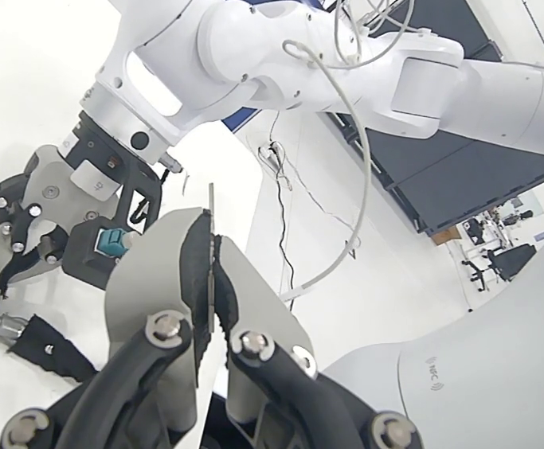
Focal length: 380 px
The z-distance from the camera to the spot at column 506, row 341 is 0.4 m.
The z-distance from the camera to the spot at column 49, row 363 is 0.3 m.
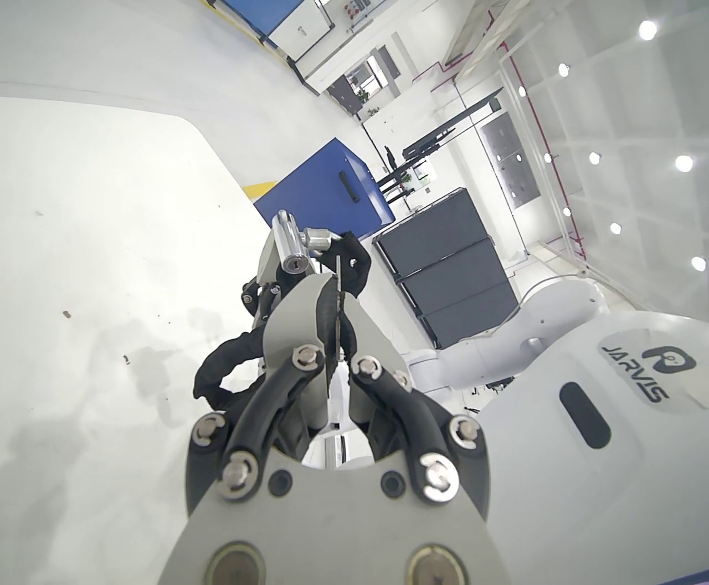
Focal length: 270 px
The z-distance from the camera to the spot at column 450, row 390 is 0.5 m.
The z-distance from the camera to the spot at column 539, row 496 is 0.2 m.
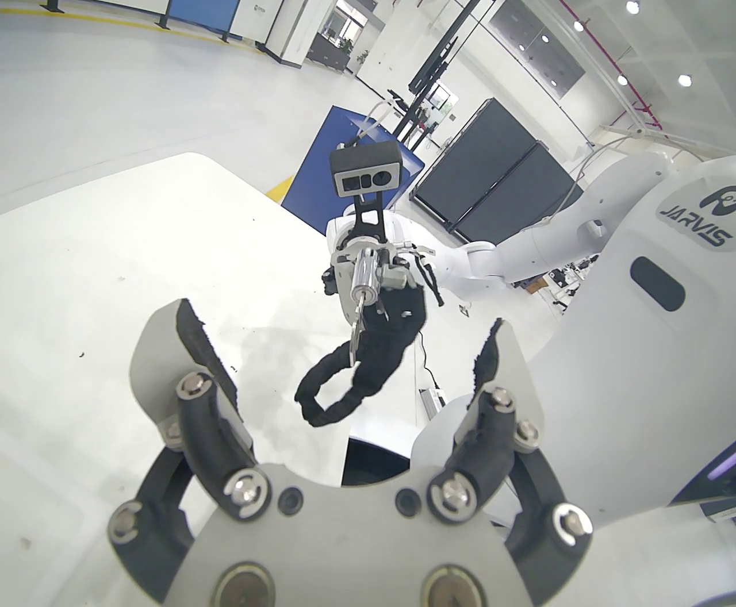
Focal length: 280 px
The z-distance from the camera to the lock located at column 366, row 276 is 0.2 m.
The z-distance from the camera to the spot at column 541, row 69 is 4.5 m.
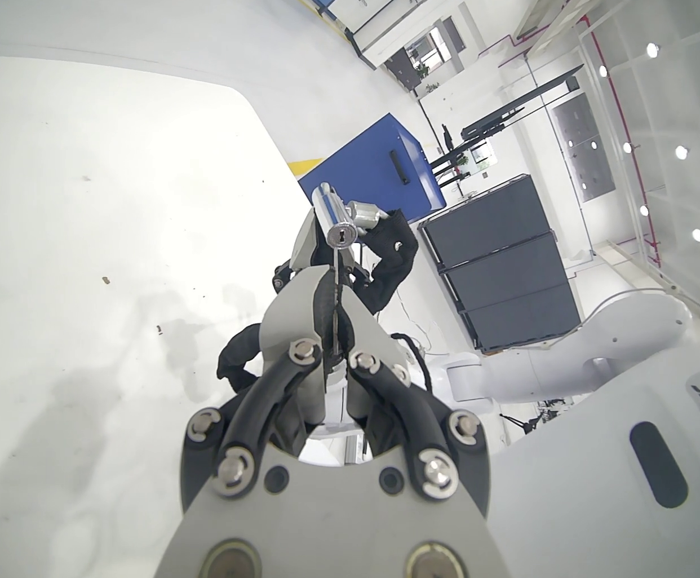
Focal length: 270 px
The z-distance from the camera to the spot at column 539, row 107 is 4.5 m.
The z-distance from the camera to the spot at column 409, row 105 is 5.6 m.
